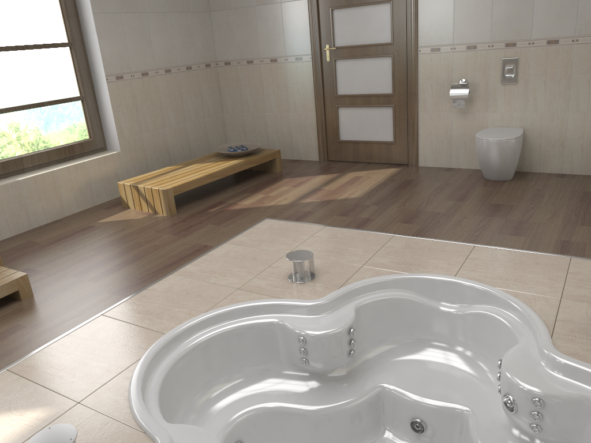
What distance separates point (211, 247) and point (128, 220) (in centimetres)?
104

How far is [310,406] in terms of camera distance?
2408mm

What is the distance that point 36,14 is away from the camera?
4.07m

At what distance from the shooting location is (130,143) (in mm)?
4762

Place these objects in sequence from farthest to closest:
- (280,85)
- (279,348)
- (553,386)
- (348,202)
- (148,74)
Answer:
(280,85) → (148,74) → (348,202) → (279,348) → (553,386)

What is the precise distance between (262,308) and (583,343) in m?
1.40

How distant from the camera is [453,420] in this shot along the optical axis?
2333 mm

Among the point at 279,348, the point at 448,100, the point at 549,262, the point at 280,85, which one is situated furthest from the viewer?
the point at 280,85

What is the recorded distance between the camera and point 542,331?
6.89ft

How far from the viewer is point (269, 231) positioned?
353 cm

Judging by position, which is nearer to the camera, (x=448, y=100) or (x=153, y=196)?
(x=153, y=196)

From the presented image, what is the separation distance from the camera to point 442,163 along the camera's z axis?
470cm

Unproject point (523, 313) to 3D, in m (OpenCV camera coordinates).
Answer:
(1.01, 0.41, 2.26)

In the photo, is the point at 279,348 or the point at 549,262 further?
the point at 549,262

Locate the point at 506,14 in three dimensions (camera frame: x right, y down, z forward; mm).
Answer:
(1661, -1634, 4031)

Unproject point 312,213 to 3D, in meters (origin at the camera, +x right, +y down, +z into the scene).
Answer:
(0.13, -0.06, 3.81)

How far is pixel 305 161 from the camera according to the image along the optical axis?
17.7 ft

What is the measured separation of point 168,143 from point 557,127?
355cm

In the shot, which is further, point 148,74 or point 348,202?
point 148,74

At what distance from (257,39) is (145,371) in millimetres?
4057

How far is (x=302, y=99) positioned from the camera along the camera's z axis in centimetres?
524

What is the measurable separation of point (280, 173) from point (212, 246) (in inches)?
71.9

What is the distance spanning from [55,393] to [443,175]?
11.5 ft
